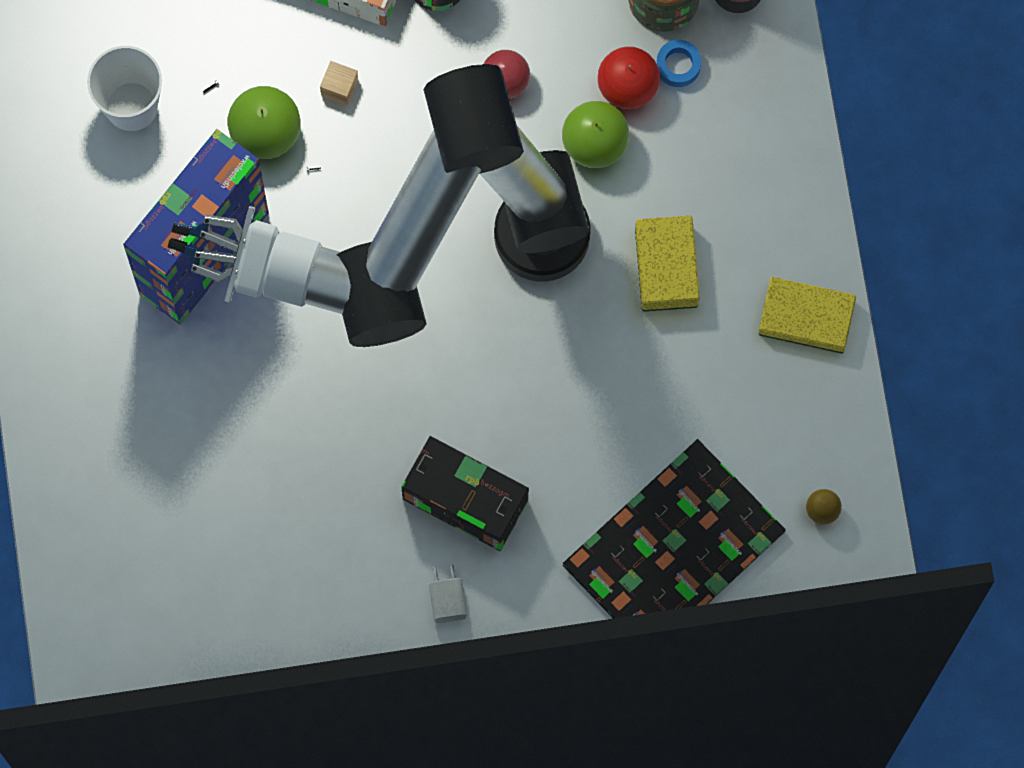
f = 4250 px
From the viewpoint of this photo, the block at (339, 82) is four hundred eighty-four centimetres away.
The distance of the cup at (126, 86) from the block at (339, 82) is about twenty-five centimetres.
The straight-line distance between the point at (1009, 339) and the sponge at (667, 263) is one hundred twelve centimetres.
Straight-line distance, the point at (555, 264) to the point at (1009, 155): one hundred twenty-five centimetres.
The cup at (126, 86) sits four hundred eighty-seven centimetres from the camera.
Of the point at (1009, 155) and the point at (77, 767), the one with the larger depth is the point at (1009, 155).
Seen from the camera, the sponge at (667, 263) lies at a depth of four hundred seventy-nine centimetres.
The z-distance from the camera to the point at (555, 264) is four hundred seventy-nine centimetres.
